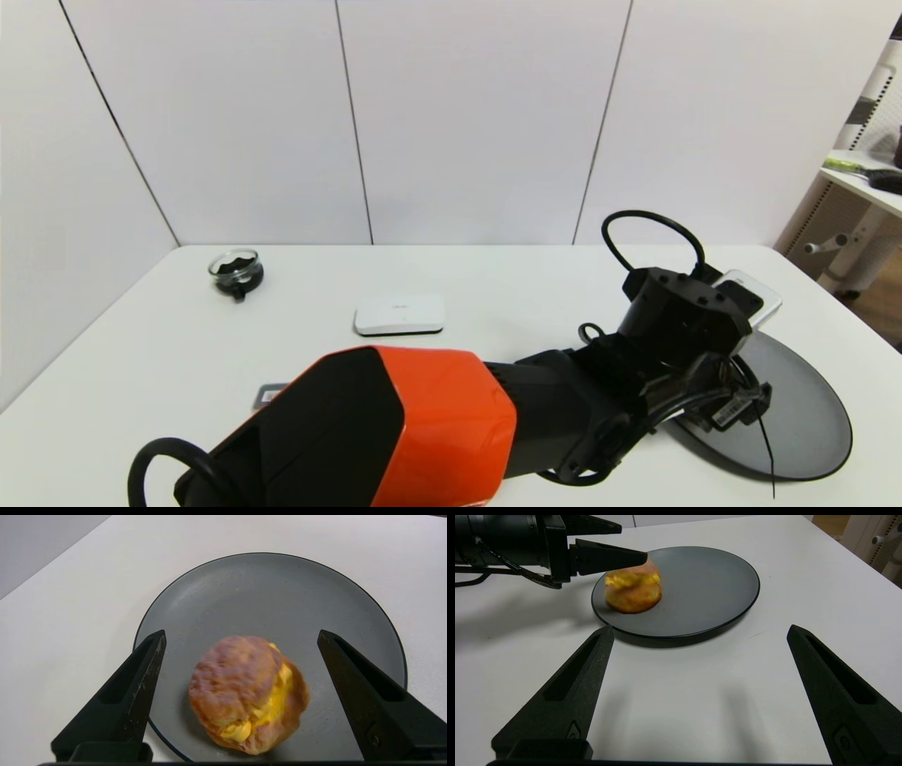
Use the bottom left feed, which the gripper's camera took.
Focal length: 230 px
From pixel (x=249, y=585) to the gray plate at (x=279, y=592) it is 34 millimeters.
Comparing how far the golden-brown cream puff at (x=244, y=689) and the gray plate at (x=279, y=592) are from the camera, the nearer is the golden-brown cream puff.
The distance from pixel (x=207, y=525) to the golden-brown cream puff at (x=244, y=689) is 291 millimeters.
